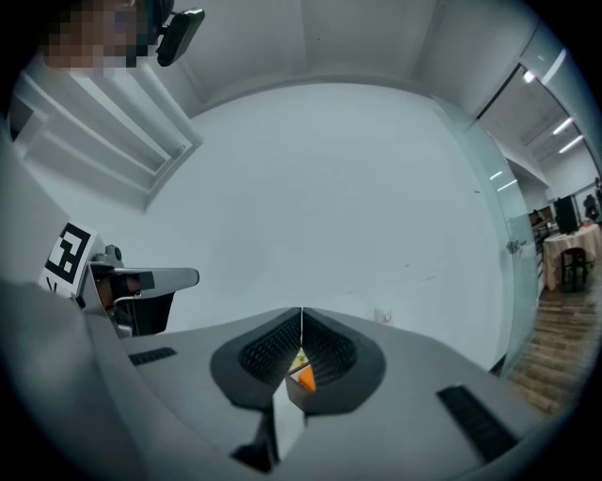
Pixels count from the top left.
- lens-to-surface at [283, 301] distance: 511 mm.
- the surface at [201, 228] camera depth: 607 mm.
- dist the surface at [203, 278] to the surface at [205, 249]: 135 mm.
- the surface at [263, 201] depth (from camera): 599 mm.
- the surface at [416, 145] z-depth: 566 mm.
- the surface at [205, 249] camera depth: 585 mm.
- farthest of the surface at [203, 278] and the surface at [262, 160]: The surface at [262, 160].
